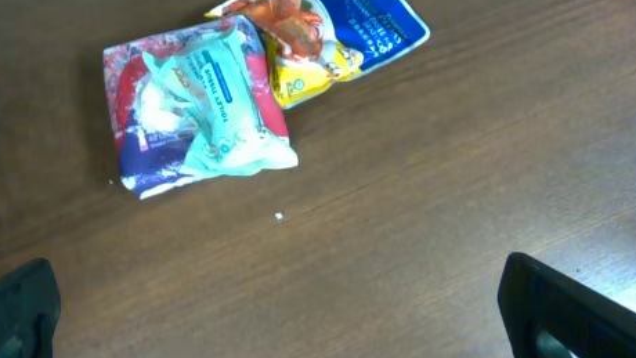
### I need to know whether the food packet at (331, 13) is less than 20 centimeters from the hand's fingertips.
no

